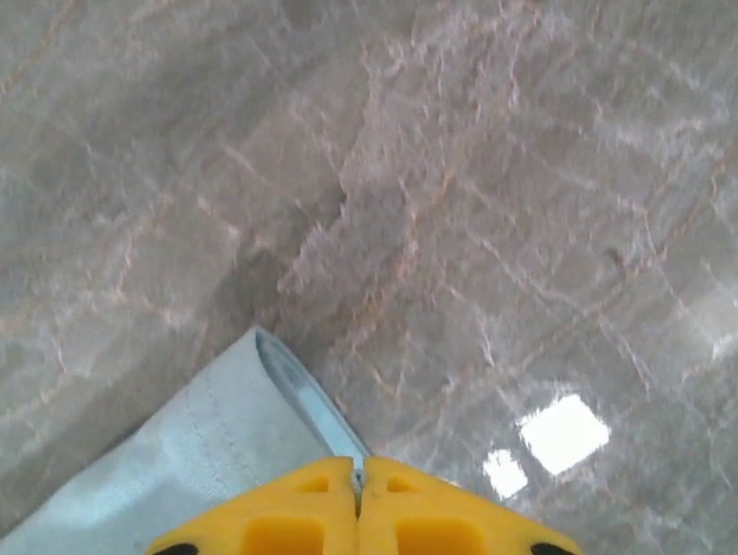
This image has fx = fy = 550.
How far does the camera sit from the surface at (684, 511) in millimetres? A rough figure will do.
152 mm.

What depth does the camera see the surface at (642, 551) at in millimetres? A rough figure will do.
153 mm.

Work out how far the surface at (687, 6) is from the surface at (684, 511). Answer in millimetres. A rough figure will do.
136 mm.

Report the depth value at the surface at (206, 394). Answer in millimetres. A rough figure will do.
135 mm.

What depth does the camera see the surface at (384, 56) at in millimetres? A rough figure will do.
137 mm.

